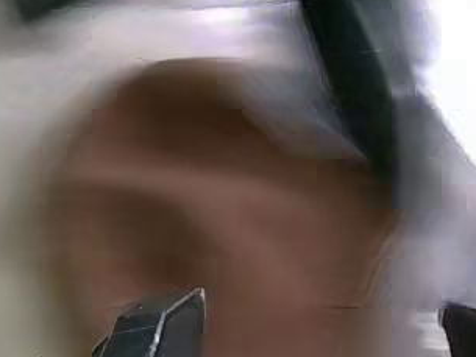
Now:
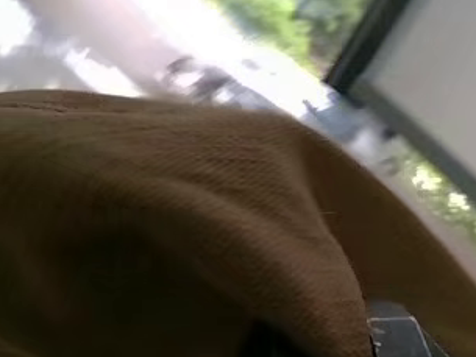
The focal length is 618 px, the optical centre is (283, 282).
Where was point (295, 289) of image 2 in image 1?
moved
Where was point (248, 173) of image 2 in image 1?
moved
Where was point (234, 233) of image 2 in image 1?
moved
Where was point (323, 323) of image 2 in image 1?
moved
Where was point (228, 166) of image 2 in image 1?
moved
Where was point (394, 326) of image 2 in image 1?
on the gripper
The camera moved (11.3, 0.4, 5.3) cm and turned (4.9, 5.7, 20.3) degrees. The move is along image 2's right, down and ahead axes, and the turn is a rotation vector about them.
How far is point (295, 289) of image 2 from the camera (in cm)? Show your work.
Same point in image 1: it moved, so can't triangulate
Estimated depth ≈ 7.4 cm
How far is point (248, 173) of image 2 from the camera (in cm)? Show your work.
Same point in image 1: it moved, so can't triangulate
Estimated depth ≈ 8.8 cm
